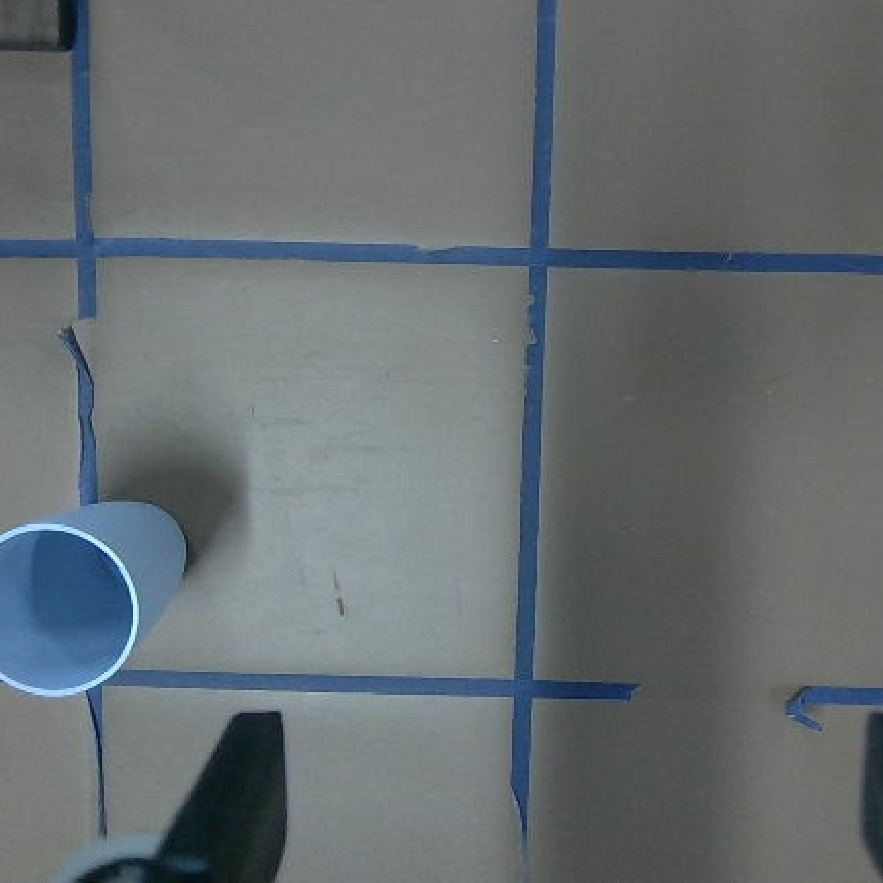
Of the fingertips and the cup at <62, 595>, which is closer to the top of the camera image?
the cup at <62, 595>
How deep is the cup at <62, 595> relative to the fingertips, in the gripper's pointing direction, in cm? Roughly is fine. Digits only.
32
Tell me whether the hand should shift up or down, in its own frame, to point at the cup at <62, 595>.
down
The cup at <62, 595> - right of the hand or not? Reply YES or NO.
NO
